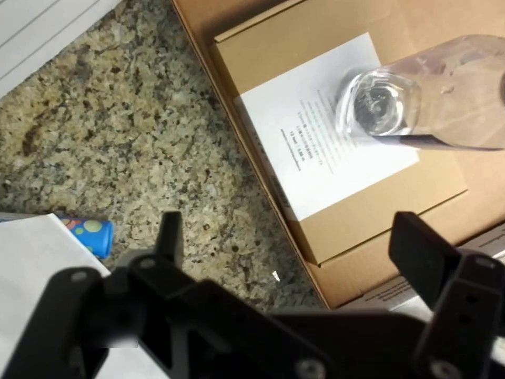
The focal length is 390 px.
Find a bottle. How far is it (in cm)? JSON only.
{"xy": [458, 98], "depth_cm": 23.3}
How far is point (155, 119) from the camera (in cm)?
36.7
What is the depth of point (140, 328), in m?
0.117
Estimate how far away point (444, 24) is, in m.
0.370
